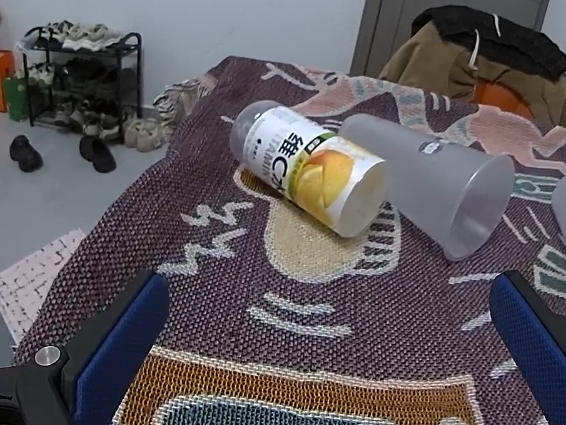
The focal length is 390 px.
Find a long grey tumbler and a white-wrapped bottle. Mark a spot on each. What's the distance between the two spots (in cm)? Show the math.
Long grey tumbler: pixel (449, 189), depth: about 25.1 cm
White-wrapped bottle: pixel (328, 175), depth: about 25.6 cm
Gap in the image plane: about 8.3 cm
Depth gap = 25.6 - 25.1 = 0.5 cm
Distance = sqrt(gap in the image plane^2 + depth gap^2) = sqrt(8.3^2 + 0.5^2) = 8.3 cm
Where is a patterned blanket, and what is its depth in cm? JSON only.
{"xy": [324, 384], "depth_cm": 16.9}
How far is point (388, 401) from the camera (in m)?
0.166
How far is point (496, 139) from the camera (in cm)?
50.7
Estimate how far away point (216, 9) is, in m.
1.594
